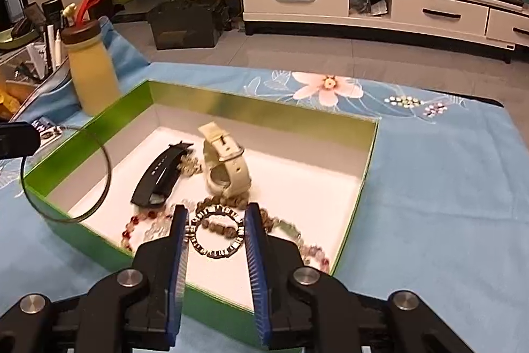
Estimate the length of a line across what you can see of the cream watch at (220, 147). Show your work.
Actual size: about 7.5 cm
Opposite edges: (214, 122), (231, 195)
Size in the image = sqrt((231 - 214)^2 + (195 - 122)^2) = 75 px
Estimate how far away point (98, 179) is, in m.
0.359
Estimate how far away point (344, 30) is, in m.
1.703
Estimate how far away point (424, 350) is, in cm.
4.9
